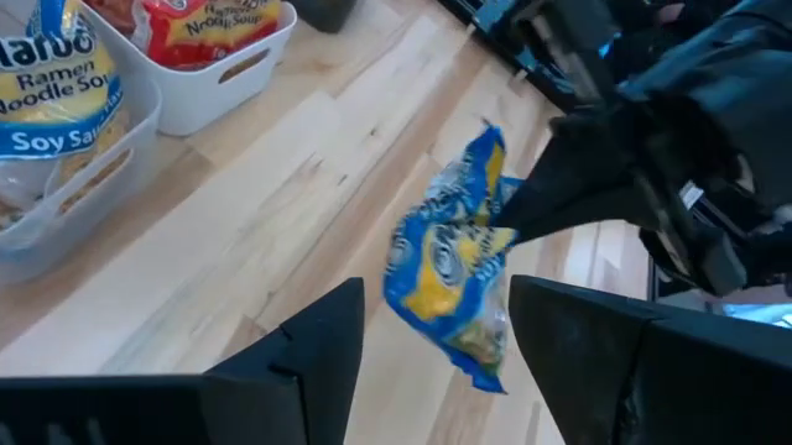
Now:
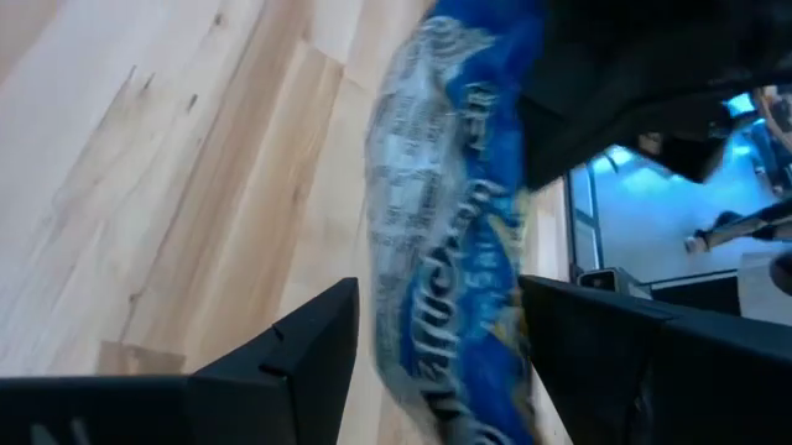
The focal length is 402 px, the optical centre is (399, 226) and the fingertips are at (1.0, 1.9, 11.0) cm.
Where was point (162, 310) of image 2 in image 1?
[287, 306]
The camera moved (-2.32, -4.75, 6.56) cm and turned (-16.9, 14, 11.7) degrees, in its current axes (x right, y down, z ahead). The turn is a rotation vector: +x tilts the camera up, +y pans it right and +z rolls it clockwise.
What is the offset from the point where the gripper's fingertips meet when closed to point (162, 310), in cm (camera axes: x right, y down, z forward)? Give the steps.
Match in image 1: (287, 306)
Lens distortion: small
Corrected for the turn = (287, 306) rotated by (16.9, -14, -11.7) degrees = (184, 222)
Shift in y = 222 − 310 = -88 px
Pixels from centre = 222 − 226 = -4 px
Depth = (focal length × move down − pixels from centre × move ahead) ÷ shift = (402 × (-4.75) − (-4) × 6.56) ÷ (-88) = (-1909.5 − (-26.24)) ÷ (-88) = -1883.26 ÷ (-88) = 21.4 cm
Right of the camera ≈ -12.8 cm
Down from the camera ≈ 4.6 cm
Offset = (right, down, depth) − fingertips = (-12.8, 4.6, 21.4) − (1.0, 1.9, 11.0) = (-13.8, 2.7, 10.4) cm
Would closing now pinch that exact spot? no
